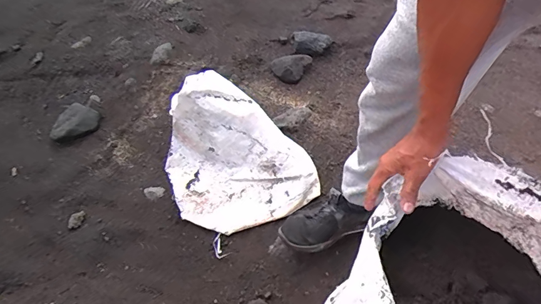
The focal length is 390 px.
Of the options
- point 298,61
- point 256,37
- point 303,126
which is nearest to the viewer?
point 303,126

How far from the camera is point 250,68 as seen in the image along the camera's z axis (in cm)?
133.2

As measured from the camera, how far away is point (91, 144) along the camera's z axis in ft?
3.897

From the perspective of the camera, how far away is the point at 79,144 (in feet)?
3.902

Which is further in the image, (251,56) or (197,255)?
(251,56)

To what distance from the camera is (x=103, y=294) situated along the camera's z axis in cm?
86.1

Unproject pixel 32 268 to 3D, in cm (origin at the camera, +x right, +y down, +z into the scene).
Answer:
(-56.5, 27.5, 92.5)

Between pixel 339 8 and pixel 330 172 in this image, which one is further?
pixel 339 8

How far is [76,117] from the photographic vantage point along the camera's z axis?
1237mm

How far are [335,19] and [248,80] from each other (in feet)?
1.480

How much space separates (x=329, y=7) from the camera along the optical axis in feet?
4.945

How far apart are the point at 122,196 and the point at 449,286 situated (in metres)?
0.832

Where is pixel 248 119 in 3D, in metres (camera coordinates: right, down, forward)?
(-0.053, -0.079, 0.961)

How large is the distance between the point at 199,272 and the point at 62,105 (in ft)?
2.590

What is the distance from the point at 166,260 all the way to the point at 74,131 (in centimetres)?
55.9

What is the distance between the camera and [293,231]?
861mm

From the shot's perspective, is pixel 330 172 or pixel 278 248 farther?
pixel 330 172

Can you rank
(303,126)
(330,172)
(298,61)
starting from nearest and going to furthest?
(330,172), (303,126), (298,61)

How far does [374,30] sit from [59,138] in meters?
1.133

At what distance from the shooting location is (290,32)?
144.8cm

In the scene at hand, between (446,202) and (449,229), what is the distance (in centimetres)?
4.2

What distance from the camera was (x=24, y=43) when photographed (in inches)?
57.43

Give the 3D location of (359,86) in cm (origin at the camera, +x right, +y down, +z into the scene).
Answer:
(28.5, -21.1, 124.8)
